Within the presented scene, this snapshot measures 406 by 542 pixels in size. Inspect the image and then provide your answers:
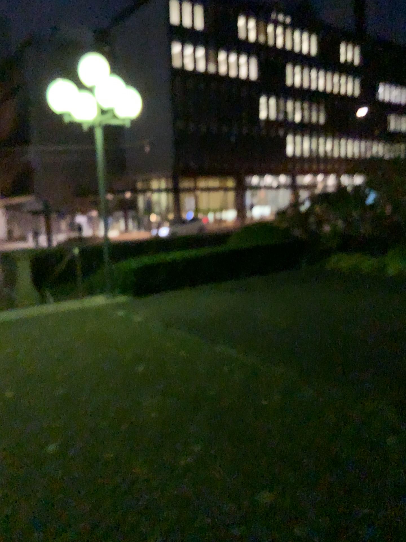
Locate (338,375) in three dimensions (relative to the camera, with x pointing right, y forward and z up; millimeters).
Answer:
(1229, 4141, -988)

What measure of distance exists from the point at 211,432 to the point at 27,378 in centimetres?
211

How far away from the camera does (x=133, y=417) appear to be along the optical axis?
3467 mm

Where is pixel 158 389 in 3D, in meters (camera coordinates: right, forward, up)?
(-0.38, 3.99, -1.08)

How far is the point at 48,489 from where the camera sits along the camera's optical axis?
104 inches

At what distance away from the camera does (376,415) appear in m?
3.25

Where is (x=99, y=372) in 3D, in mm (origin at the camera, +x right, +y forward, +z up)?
(-1004, 4488, -1050)

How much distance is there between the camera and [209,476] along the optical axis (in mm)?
2660

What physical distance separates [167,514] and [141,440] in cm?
79

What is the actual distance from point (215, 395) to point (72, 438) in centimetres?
119

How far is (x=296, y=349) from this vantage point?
193 inches

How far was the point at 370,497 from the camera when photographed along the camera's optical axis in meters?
2.42

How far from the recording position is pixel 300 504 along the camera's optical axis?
2.38 meters

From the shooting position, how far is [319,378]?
4066 mm

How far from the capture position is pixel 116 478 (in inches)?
106
